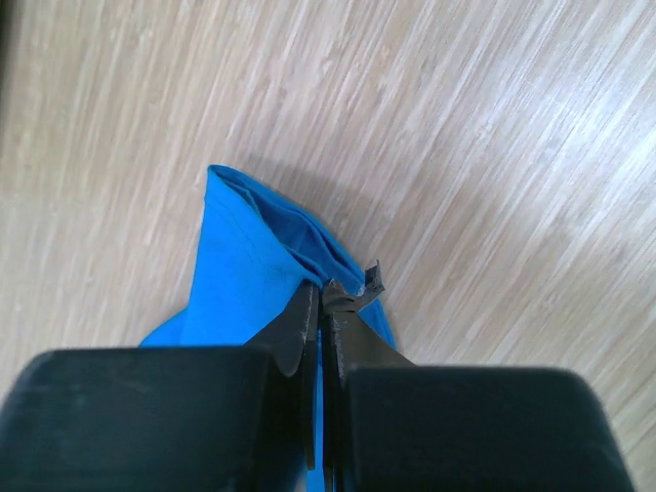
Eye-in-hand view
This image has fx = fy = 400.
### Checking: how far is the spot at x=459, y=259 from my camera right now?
8.1 inches from the camera.

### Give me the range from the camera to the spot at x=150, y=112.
Around 10.2 inches.

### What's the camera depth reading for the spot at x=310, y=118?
Its depth is about 8.7 inches.

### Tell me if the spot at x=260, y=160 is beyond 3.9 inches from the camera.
yes

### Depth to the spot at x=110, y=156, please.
It's roughly 10.9 inches from the lens.

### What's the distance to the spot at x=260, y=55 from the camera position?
That's 8.9 inches.

